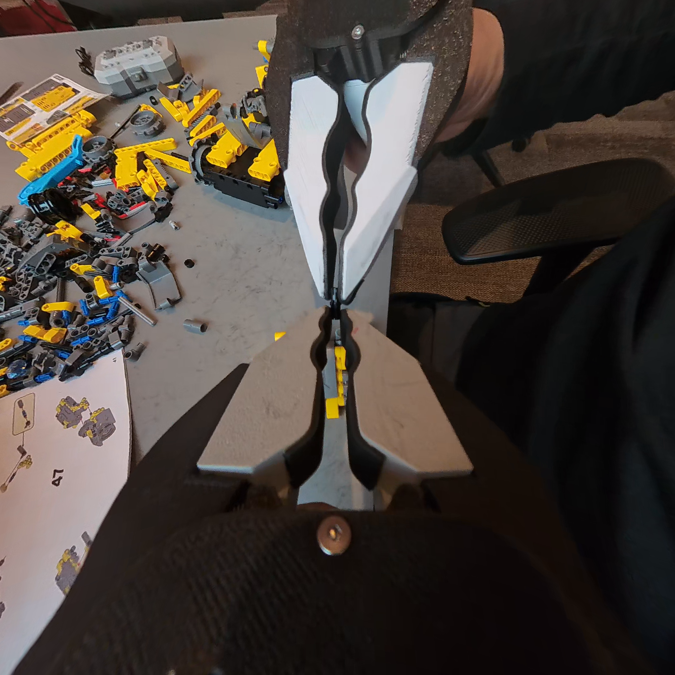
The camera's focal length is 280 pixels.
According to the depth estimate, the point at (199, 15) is 492 mm from the camera.
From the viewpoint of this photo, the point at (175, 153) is 321 mm away.
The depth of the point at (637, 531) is 114 mm.
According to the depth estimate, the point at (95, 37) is 480 mm from the camera.
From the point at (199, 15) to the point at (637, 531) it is 823 mm.
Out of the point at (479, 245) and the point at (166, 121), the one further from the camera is the point at (166, 121).
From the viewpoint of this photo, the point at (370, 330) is 112 mm away.
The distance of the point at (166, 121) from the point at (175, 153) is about 81 mm.
